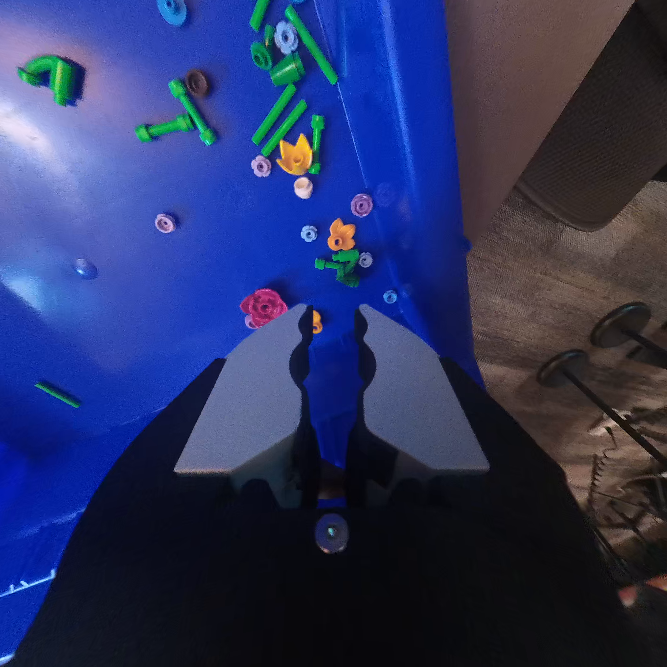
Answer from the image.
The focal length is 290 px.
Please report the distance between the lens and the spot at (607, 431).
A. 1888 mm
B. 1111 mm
A

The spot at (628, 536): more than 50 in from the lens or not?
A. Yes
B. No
A

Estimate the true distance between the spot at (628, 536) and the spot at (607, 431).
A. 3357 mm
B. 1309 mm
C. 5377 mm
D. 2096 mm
D

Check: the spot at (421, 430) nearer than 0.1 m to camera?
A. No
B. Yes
B

